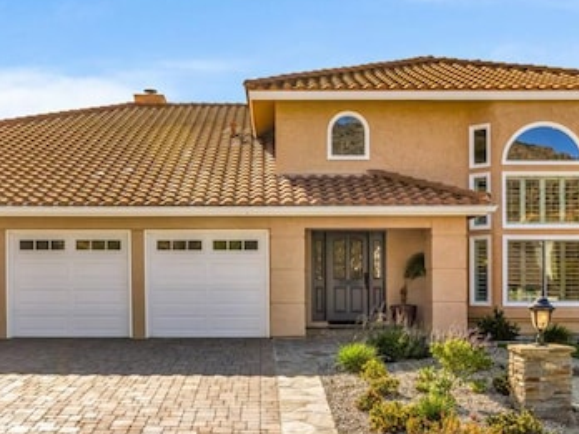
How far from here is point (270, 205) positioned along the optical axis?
40.2ft

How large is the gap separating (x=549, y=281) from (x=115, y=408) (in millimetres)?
9864

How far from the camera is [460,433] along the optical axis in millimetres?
5916

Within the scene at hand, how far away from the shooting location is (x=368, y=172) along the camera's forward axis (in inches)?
561

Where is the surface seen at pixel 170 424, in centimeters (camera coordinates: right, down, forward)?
(-125, 218, 670)

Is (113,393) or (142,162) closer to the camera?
(113,393)

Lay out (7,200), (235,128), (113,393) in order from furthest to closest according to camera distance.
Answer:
(235,128)
(7,200)
(113,393)

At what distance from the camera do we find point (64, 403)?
7.43 meters

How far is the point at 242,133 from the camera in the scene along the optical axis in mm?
17254

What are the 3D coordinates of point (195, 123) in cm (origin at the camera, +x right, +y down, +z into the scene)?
(-271, -268, 1838)

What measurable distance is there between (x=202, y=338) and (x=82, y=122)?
8805mm

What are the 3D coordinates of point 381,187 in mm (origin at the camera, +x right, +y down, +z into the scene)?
(1860, -611, 13389)

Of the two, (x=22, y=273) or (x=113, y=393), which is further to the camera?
(x=22, y=273)

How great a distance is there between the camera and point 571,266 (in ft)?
45.4

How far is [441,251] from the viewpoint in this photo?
1281 cm

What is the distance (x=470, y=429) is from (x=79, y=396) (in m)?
4.60

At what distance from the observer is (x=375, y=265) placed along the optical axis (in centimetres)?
1475

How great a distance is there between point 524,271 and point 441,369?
18.8ft

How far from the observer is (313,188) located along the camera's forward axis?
13.2 metres

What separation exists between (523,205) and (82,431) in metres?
10.5

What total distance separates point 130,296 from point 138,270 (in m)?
0.56

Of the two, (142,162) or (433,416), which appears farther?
(142,162)

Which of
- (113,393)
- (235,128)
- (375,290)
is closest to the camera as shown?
(113,393)
